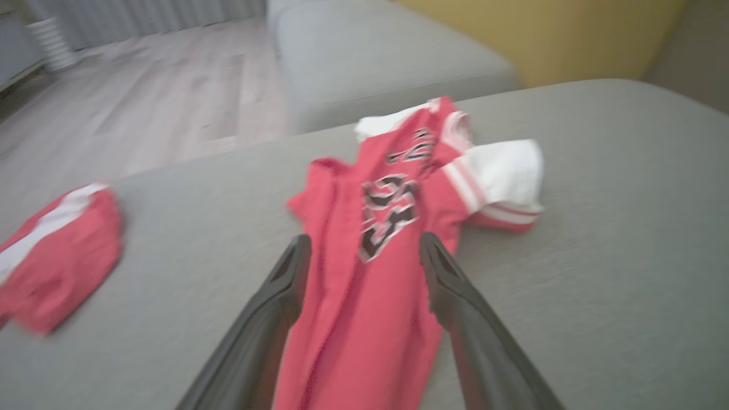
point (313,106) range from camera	62.0 cm
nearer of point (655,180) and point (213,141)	Point (655,180)
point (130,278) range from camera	26.4 cm
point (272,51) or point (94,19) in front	Point (272,51)
